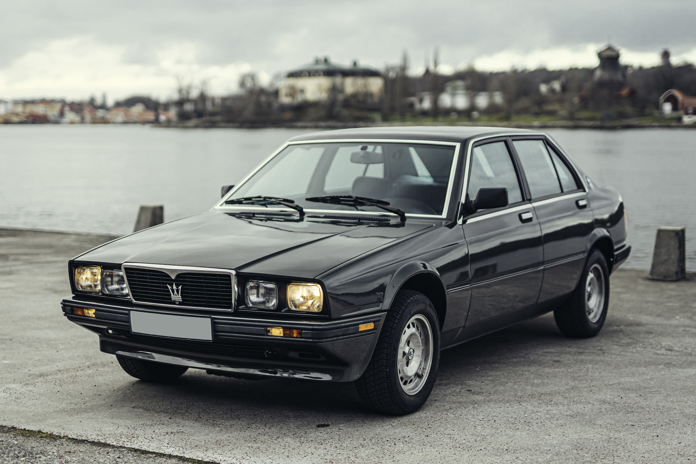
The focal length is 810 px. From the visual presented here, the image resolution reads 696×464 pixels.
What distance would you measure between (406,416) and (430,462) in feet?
2.43

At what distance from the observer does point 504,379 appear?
5390mm

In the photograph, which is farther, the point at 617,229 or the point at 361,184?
the point at 617,229

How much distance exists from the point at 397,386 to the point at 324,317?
0.68 metres

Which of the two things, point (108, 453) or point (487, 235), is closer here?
point (108, 453)

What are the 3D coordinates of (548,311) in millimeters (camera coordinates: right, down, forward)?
(1551, 615, 6281)

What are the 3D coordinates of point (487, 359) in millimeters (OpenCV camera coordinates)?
(1028, 940, 5988)

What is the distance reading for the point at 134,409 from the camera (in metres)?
4.65

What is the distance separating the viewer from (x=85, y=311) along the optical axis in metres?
4.61

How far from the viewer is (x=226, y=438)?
163 inches

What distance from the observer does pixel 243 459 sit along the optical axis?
3818 millimetres

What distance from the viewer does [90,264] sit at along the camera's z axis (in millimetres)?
4617

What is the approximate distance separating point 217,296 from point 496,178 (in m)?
2.40

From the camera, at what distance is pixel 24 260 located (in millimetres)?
10780

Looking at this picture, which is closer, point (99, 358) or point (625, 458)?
point (625, 458)

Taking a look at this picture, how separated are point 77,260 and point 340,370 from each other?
5.60 feet

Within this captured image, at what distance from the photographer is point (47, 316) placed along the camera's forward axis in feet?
24.0

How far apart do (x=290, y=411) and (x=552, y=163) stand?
3.23m

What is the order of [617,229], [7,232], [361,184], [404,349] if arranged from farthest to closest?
[7,232] > [617,229] > [361,184] > [404,349]

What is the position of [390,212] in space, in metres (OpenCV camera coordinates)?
(0.27, -0.12, 5.12)

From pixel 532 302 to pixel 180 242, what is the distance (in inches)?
103

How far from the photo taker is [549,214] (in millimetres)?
6102

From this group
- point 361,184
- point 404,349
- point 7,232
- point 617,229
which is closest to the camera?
point 404,349
